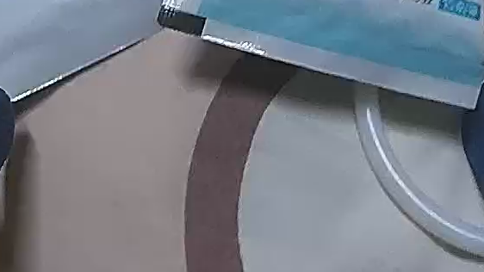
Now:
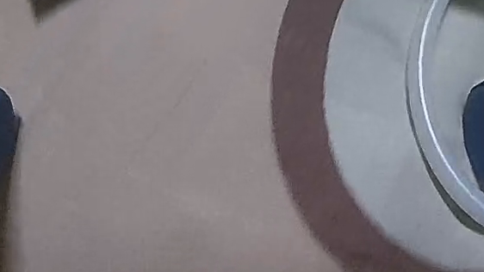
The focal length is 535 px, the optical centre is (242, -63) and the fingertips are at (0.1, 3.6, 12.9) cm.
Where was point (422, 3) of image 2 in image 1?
[351, 123]
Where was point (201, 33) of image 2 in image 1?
[116, 168]
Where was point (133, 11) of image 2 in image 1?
[51, 146]
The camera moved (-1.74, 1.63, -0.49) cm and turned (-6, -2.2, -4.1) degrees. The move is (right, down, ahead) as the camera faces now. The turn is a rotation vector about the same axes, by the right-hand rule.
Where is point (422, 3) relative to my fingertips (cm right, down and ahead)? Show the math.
Match in image 1: (351, 123)
Lens distortion: too large to triangulate
Estimated depth ≈ 11.3 cm
Right of the camera ≈ 4.0 cm
Down from the camera ≈ 1.5 cm
From the fingertips = (right, down, depth) − fingertips = (4.0, 1.5, 11.3) − (0.1, 3.6, 12.9) = (3.9, -2.1, -1.6) cm
Between the fingers? no
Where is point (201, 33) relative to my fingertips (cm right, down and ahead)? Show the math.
Match in image 1: (116, 168)
Lens distortion: too large to triangulate
Estimated depth ≈ 11.9 cm
Right of the camera = (x − centre x) × depth ÷ focal length = (201 − 242) × 11.9 ÷ 535 = -0.9 cm
Down from the camera = (y − centre y) × depth ÷ focal length = (33 − (-63)) × 11.9 ÷ 535 = 2.1 cm
From the fingertips = (right, down, depth) − fingertips = (-0.9, 2.1, 11.9) − (0.1, 3.6, 12.9) = (-1.0, -1.5, -1.0) cm
Between the fingers? maybe
